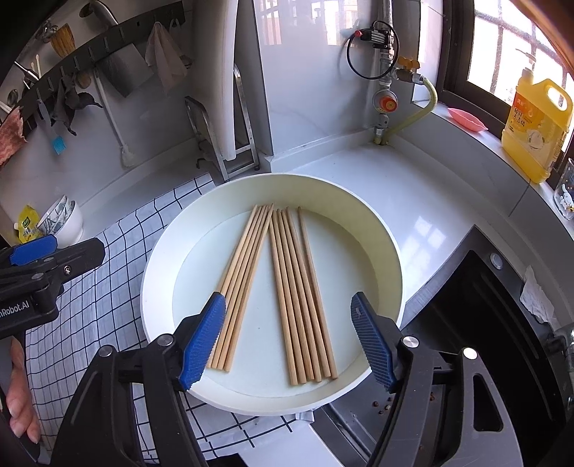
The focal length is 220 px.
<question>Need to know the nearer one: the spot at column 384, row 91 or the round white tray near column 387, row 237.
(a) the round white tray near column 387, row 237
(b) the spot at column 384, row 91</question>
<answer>(a)</answer>
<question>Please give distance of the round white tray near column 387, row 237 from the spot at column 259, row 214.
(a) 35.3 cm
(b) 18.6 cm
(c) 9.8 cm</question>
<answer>(b)</answer>
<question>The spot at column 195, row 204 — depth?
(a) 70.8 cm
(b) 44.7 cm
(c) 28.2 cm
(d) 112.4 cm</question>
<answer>(c)</answer>
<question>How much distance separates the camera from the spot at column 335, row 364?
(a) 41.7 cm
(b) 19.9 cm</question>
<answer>(b)</answer>
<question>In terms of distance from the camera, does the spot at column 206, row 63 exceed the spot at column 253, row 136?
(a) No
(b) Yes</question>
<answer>(a)</answer>
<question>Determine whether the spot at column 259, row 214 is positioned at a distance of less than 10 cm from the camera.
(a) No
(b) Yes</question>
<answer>(a)</answer>
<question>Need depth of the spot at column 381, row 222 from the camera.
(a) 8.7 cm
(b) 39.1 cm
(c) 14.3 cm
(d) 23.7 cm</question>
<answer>(d)</answer>
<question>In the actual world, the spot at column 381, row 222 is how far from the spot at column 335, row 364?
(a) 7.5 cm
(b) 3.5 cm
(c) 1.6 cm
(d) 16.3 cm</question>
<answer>(d)</answer>
